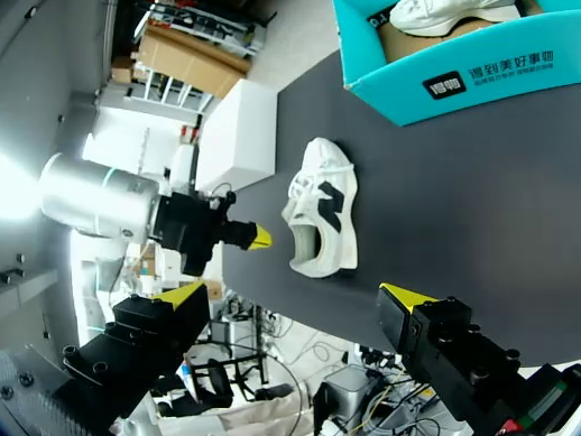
In this image, the depth of pixel (325,337) is roughly 1.47 meters.
Pixel (175,130) and pixel (406,105) sit about 5.19 meters from each other.
From the look of it, pixel (392,22) is 0.32 meters from the camera.
Comparing how far pixel (329,2) and pixel (406,105) are from the camera, the nearer is pixel (406,105).
Of pixel (175,130) and pixel (404,77), the camera is closer to pixel (404,77).
The distance between the camera and pixel (120,83) comes out to 3.57 meters.
